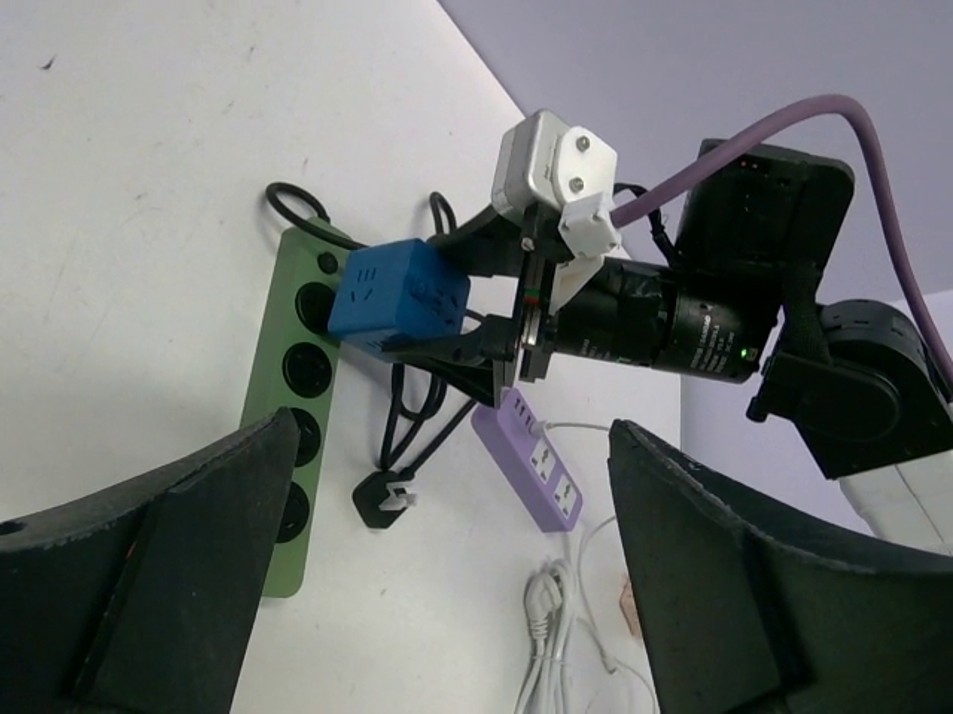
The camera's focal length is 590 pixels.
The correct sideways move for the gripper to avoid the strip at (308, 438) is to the right.
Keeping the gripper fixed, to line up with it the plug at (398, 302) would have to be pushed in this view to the right.
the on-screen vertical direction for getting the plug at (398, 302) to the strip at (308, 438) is down
